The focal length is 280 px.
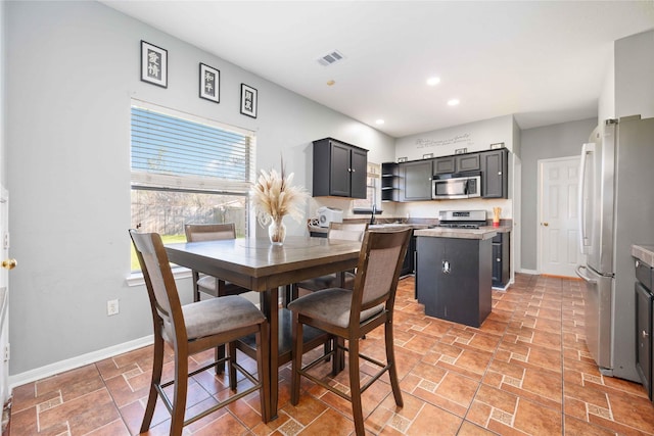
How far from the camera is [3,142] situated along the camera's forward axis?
177cm

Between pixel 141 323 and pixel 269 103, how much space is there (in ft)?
8.90

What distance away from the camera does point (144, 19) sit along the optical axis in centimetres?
244

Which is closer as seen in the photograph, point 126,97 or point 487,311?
point 126,97

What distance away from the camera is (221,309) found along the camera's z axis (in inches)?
56.3

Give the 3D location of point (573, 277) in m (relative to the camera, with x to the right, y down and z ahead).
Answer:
(4.27, 1.02, 4.88)

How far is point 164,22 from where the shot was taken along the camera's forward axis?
247cm

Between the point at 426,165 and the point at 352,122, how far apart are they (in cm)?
166

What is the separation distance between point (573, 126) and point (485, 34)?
12.1 ft

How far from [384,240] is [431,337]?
1.66 metres

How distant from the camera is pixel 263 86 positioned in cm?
344

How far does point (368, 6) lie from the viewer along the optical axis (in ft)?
7.44

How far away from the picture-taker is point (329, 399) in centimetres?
166

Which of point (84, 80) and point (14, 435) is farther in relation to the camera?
point (84, 80)

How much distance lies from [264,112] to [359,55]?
128cm

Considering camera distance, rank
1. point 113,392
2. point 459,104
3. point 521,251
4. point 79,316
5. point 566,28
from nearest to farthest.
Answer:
point 113,392 < point 79,316 < point 566,28 < point 459,104 < point 521,251

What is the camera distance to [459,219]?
5105 millimetres

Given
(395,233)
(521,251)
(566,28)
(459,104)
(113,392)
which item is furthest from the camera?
(521,251)

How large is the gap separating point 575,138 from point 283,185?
5.59 metres

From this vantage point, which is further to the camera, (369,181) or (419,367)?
(369,181)

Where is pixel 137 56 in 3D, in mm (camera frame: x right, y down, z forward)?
(-1631, -1389, 2430)

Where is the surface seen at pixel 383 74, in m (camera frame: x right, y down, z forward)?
(0.67, -1.70, 3.34)

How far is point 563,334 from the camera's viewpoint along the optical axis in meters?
2.58
